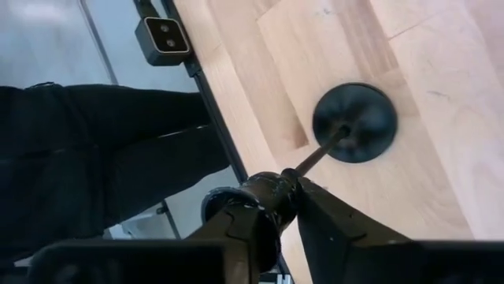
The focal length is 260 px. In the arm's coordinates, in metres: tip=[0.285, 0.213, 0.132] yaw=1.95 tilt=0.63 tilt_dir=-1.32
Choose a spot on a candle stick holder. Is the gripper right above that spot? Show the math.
Candle stick holder: pixel (355, 123)
Spot straight below the gripper: (356, 131)
Gap right in the image: about -0.002 m
Gap up in the image: about 0.006 m
Image right, in the arm's axes = (cos(yaw), sin(yaw)) = (cos(1.95), sin(1.95)) = (-0.370, 0.929)
Image up, in the arm's axes = (-sin(yaw), cos(yaw)) = (-0.929, -0.370)
Move = gap right * image right + gap up * image up = -0.002 * (-0.370, 0.929) + 0.006 * (-0.929, -0.370) = (-0.005, -0.004) m
New position = tip + move = (0.285, 0.213) + (-0.005, -0.004) = (0.280, 0.209) m
Distance to move = sqrt((-0.005)^2 + (-0.004)^2) = 0.006 m
Lined up (within 0.02 m)? 0.006 < 0.02, so yes
